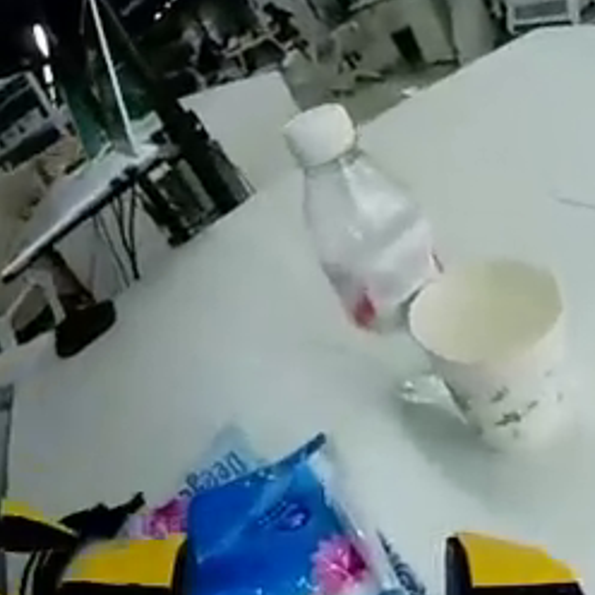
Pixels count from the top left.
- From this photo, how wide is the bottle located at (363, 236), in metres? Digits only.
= 0.050
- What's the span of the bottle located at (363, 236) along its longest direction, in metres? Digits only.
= 0.103
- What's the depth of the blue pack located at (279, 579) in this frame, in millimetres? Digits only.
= 217
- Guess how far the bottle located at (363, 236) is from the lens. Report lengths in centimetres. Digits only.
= 23.1
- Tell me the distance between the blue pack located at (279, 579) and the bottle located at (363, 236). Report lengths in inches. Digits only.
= 6.6
